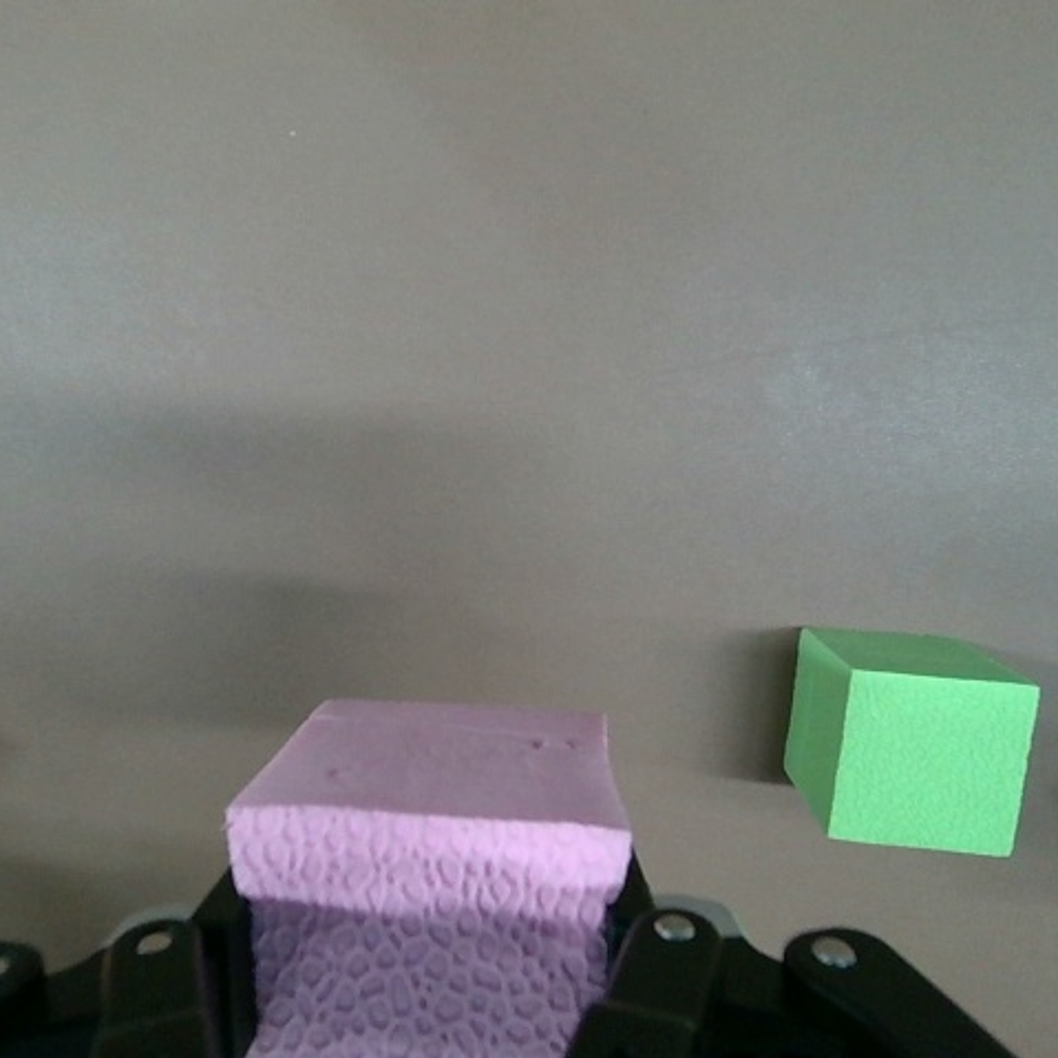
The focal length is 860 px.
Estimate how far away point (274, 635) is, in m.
0.360
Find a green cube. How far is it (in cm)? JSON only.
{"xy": [913, 741], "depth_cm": 28.3}
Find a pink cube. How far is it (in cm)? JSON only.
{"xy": [431, 836], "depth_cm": 12.4}
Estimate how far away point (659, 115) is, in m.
0.319
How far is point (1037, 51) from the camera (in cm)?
30.4
